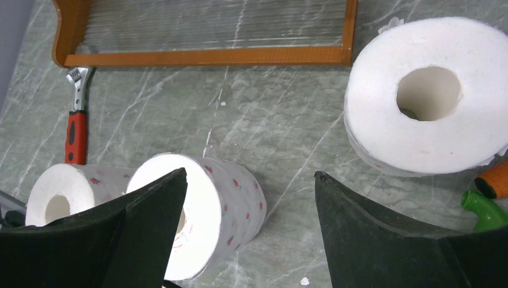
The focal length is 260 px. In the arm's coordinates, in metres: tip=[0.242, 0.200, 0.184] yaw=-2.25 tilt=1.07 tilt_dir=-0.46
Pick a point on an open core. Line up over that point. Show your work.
Open core: pixel (425, 95)
Where the gripper would land: (308, 180)
Error right in the image ≈ 0.110 m
Error up in the image ≈ 0.064 m
Image right, in the arm's axes = (cos(yaw), sin(yaw)) = (cos(-2.25), sin(-2.25)) = (-0.628, -0.778)
Image up, in the arm's axes = (-sin(yaw), cos(yaw)) = (0.778, -0.628)
Move = error right * image right + error up * image up = 0.110 * (-0.628, -0.778) + 0.064 * (0.778, -0.628) = (-0.019, -0.126) m
Goal = tip + move = (0.242, 0.200) + (-0.019, -0.126) = (0.223, 0.074) m
Length of the move = sqrt((-0.019)^2 + (-0.126)^2) = 0.127 m
Lined up to begin with (within 0.02 m)? 0.127 >= 0.02, so no
